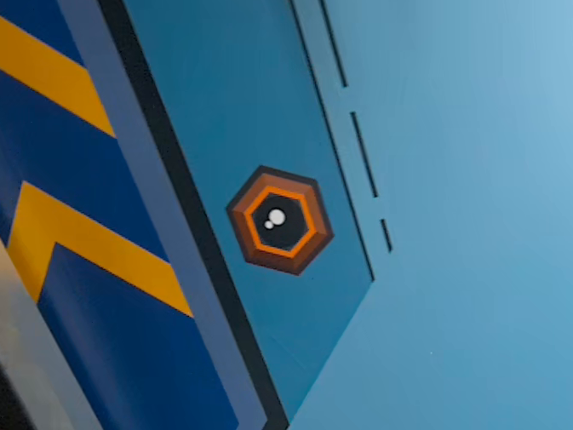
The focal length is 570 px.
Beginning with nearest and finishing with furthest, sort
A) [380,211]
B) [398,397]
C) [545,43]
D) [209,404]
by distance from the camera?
[545,43]
[380,211]
[398,397]
[209,404]

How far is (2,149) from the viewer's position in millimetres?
278

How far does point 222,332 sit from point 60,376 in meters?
0.080

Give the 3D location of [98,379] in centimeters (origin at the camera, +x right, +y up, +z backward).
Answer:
(-9.3, -8.0, -30.2)

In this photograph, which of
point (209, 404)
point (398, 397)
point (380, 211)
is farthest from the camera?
point (209, 404)

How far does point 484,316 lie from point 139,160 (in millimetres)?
167

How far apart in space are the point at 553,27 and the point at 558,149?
0.044 m

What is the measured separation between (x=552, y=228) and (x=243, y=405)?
0.171 m

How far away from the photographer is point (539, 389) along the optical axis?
0.258m

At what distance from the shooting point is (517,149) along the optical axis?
0.233 metres

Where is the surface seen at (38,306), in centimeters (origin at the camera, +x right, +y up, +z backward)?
(-11.7, -4.4, -29.6)

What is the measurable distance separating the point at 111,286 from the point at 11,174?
0.062 metres

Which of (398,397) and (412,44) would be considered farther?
(398,397)

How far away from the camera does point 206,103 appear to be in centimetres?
25.4

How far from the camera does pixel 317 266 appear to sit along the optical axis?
0.264 metres

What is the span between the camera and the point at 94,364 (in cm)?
30.0

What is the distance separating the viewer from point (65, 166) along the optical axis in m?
0.274

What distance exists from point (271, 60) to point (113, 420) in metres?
0.190

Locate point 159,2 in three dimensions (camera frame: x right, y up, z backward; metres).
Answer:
(-0.047, 0.075, -0.248)

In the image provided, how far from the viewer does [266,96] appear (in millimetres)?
249

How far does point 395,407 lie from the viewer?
0.905ft

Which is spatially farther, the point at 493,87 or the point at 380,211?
the point at 380,211

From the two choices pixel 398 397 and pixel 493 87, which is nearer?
pixel 493 87
